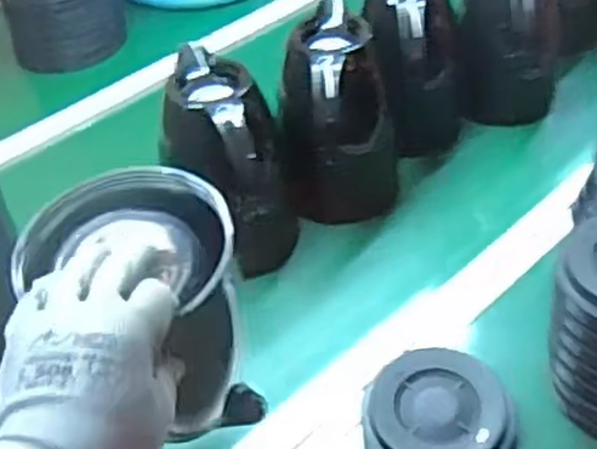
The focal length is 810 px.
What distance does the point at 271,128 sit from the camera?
776mm

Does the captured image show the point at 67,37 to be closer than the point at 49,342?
No

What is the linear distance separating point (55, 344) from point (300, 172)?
0.42 m

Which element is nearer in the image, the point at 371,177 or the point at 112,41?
the point at 371,177

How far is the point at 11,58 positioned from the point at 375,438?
0.79 metres

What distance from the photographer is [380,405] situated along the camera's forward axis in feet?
2.23

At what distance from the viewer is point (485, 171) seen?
3.087 ft

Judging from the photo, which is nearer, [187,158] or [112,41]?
[187,158]

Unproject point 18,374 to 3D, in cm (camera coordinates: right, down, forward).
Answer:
(-13.6, 7.2, 41.2)

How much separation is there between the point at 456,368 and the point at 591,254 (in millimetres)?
153

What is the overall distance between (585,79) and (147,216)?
0.67 meters

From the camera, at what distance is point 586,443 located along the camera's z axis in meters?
0.66

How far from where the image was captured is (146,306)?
0.43 meters

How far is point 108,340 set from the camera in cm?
40.5

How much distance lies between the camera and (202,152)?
72.6 centimetres

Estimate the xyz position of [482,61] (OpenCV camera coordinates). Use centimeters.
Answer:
(21.5, -19.1, 93.1)

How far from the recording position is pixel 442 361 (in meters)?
0.70

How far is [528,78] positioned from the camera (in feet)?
3.02

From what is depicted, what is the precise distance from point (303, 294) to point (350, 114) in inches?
7.33

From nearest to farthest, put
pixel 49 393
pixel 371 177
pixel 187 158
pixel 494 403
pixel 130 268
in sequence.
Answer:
pixel 49 393
pixel 130 268
pixel 494 403
pixel 187 158
pixel 371 177

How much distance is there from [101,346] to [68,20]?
0.83 meters

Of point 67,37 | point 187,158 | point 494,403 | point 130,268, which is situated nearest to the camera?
point 130,268

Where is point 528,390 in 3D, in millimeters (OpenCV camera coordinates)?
(196, 141, 695)
